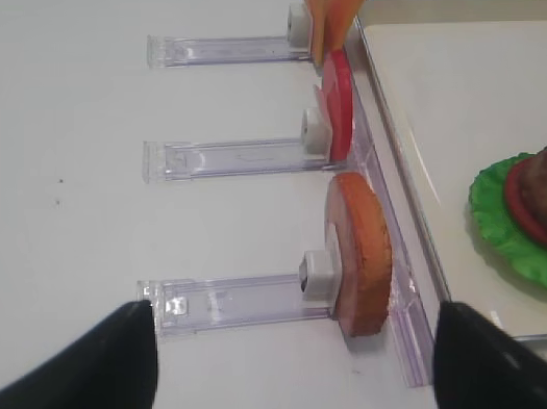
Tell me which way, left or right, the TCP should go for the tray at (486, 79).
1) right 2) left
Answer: 1
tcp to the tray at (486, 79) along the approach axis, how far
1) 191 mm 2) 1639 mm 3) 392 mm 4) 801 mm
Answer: 3
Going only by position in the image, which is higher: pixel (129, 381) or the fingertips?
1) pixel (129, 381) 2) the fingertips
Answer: 2
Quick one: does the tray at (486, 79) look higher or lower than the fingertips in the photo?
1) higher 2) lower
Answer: 1
